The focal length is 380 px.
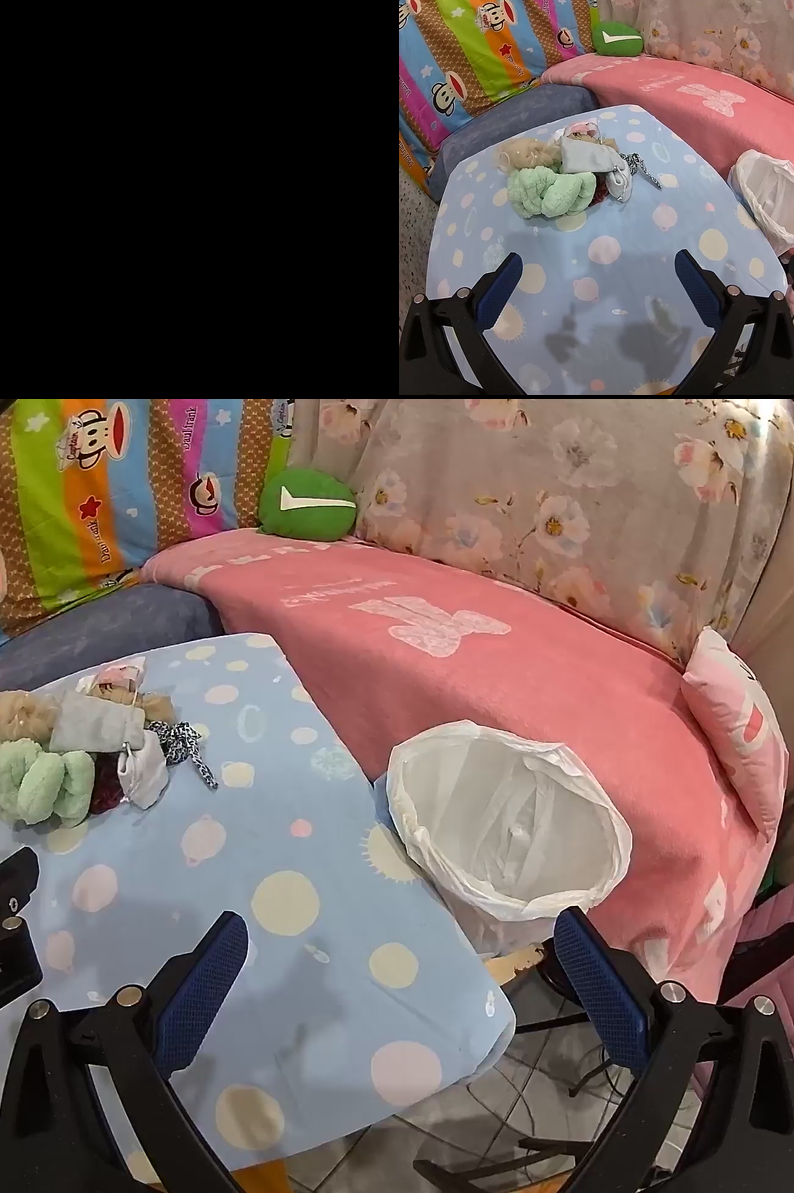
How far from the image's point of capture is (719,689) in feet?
1.538

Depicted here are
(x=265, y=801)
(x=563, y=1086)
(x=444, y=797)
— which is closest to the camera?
(x=265, y=801)

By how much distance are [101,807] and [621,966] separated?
39.5 centimetres

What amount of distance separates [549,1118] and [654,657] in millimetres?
1274

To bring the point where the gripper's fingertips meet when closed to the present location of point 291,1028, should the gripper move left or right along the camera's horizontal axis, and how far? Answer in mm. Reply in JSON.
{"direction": "left", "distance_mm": 72}

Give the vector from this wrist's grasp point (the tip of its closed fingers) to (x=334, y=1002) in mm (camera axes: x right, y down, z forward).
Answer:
(-46, 97, 96)

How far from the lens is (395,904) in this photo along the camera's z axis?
0.937ft

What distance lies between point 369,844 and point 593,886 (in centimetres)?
21.8

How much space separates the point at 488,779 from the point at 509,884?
160 millimetres

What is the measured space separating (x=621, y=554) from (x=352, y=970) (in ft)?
3.447

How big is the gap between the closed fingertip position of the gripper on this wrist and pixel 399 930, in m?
0.154

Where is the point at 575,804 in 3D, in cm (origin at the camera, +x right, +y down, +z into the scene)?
(21.0, 0.8, 41.2)

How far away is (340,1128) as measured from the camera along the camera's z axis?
16.4cm

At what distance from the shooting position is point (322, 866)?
29.8cm

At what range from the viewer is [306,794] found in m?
0.346

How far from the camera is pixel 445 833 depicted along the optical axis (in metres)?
0.538

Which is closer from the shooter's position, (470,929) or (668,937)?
(470,929)

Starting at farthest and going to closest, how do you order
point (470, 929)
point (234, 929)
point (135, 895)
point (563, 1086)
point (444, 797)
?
point (563, 1086) > point (444, 797) > point (470, 929) > point (135, 895) > point (234, 929)

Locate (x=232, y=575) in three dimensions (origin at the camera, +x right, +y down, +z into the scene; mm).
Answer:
(-372, -502, 693)

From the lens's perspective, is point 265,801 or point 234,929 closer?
point 234,929

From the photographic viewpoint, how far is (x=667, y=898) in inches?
14.50

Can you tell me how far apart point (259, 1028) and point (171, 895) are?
0.410 ft

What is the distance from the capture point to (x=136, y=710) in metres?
0.302

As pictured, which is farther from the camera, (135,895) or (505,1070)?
(505,1070)

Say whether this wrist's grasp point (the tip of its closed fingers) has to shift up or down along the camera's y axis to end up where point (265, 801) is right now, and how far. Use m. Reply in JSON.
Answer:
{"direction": "up", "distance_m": 0.037}

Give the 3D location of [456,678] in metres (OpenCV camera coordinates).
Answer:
(0.078, -0.156, 0.480)

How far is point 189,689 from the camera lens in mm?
435
